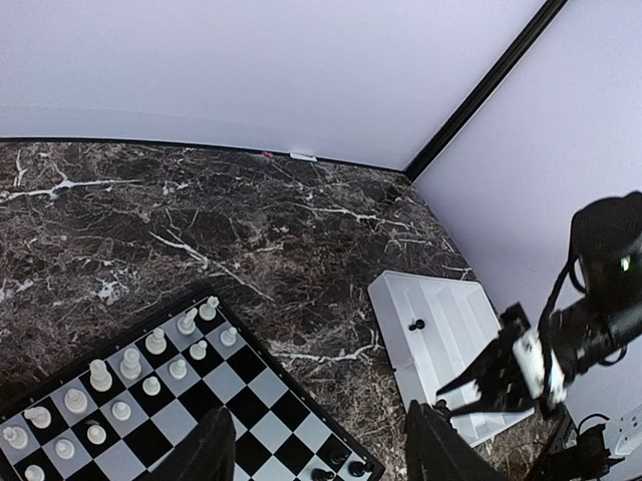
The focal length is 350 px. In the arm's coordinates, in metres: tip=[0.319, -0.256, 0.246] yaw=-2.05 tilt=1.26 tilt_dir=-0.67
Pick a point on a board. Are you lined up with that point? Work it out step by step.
Board: at (288, 438)
Going straight down, the gripper lands at: (185, 474)
Error right in the picture ≈ 0.090 m
Error up in the picture ≈ 0.048 m
Picture right, in the arm's axes = (cos(yaw), sin(yaw)) = (cos(-2.05), sin(-2.05)) = (-0.461, -0.887)
Picture up, in the arm's axes = (-sin(yaw), cos(yaw)) = (0.887, -0.461)
Move = error right · picture right + error up · picture up = 0.090 · (-0.461, -0.887) + 0.048 · (0.887, -0.461) = (0.001, -0.102) m
Goal = tip + move = (0.319, -0.256) + (0.001, -0.102) = (0.320, -0.358) m
Distance to move = √(0.001² + (-0.102)²) = 0.102 m
Lined up (within 0.02 m)? 0.102 ≥ 0.02, so no
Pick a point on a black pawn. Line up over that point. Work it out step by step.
Black pawn: at (357, 468)
Going straight down, the gripper lands at: (185, 474)
Error right in the picture ≈ 0.164 m
Error up in the picture ≈ 0.020 m
Picture right, in the arm's axes = (cos(yaw), sin(yaw)) = (cos(-2.05), sin(-2.05)) = (-0.461, -0.887)
Picture up, in the arm's axes = (-sin(yaw), cos(yaw)) = (0.887, -0.461)
Move = error right · picture right + error up · picture up = 0.164 · (-0.461, -0.887) + 0.020 · (0.887, -0.461) = (-0.058, -0.155) m
Goal = tip + move = (0.319, -0.256) + (-0.058, -0.155) = (0.261, -0.411) m
Distance to move = √((-0.058)² + (-0.155)²) = 0.165 m
Already lined up (within 0.02 m)? 0.165 ≥ 0.02, so no
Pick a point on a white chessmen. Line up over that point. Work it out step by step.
White chessmen: at (208, 310)
Going straight down, the gripper lands at: (185, 474)
Error right in the picture ≈ -0.009 m (measured parallel to the ground, though from here the point appears right of the landing spot)
Error up in the picture ≈ 0.158 m
Picture right, in the arm's axes = (cos(yaw), sin(yaw)) = (cos(-2.05), sin(-2.05)) = (-0.461, -0.887)
Picture up, in the arm's axes = (-sin(yaw), cos(yaw)) = (0.887, -0.461)
Move = error right · picture right + error up · picture up = -0.009 · (-0.461, -0.887) + 0.158 · (0.887, -0.461) = (0.144, -0.065) m
Goal = tip + move = (0.319, -0.256) + (0.144, -0.065) = (0.463, -0.321) m
Distance to move = √(0.144² + (-0.065)²) = 0.158 m
Already lined up (within 0.02 m)? 0.158 ≥ 0.02, so no
